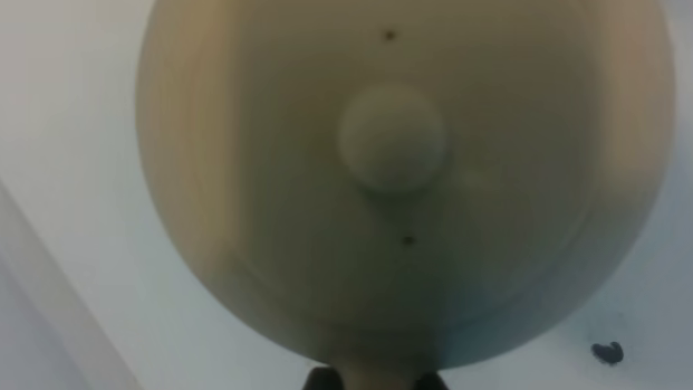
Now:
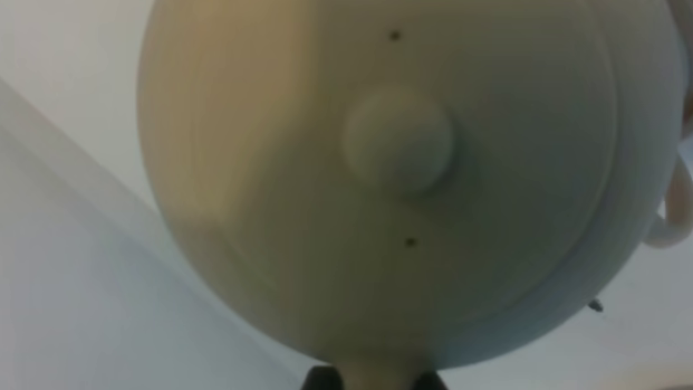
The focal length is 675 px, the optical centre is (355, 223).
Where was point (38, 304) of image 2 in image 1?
out of view
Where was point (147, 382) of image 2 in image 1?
out of view
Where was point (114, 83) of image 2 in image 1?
[2, 23]
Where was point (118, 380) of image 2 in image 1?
out of view
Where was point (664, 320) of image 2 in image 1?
out of view
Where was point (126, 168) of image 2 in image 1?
out of view
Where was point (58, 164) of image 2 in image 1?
out of view
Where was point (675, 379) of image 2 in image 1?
out of view
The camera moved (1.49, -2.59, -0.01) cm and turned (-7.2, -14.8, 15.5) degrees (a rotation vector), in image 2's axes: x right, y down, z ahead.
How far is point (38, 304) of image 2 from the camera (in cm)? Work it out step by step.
Match in image 1: out of view, so can't triangulate
Depth by eye ≈ 35.5 cm
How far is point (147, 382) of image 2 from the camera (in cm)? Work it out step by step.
Match in image 1: out of view, so can't triangulate
Depth by eye ≈ 37.4 cm
